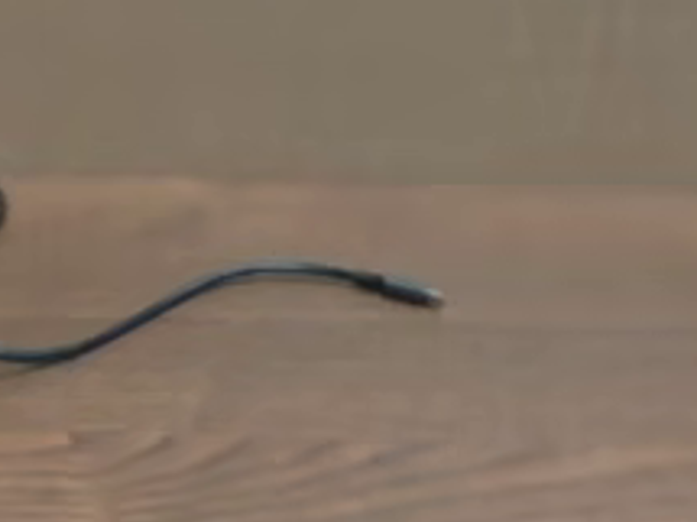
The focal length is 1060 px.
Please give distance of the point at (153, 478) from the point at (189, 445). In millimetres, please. About 23 mm, straight-line.
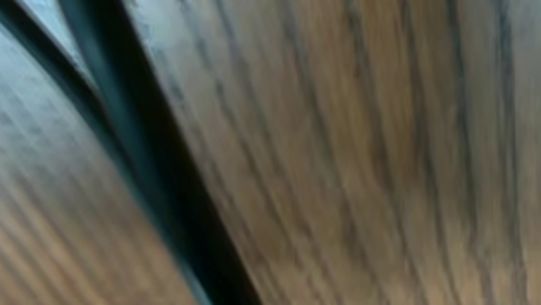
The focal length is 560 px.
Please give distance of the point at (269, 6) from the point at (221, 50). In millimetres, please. About 10 mm, straight-line.
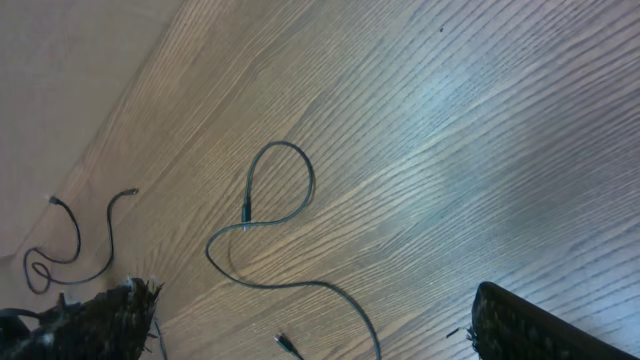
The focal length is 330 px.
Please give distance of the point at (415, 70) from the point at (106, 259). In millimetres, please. About 696 mm, straight-line.
